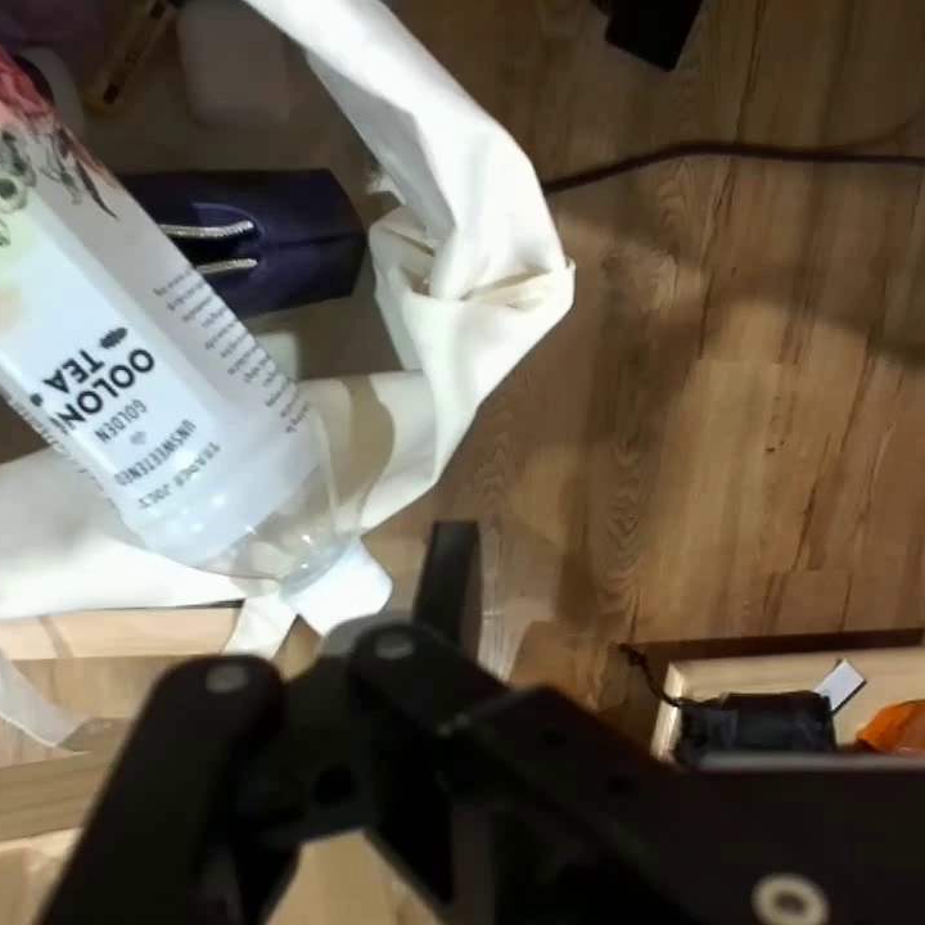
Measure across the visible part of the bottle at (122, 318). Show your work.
Physical span ≈ 6.6 cm
Edges: (25, 418), (183, 257)
Span in the image = √((183 − 25)² + (418 − 257)²) = 226 px
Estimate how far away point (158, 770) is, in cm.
9.3
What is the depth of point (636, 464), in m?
1.250
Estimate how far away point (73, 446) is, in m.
0.274
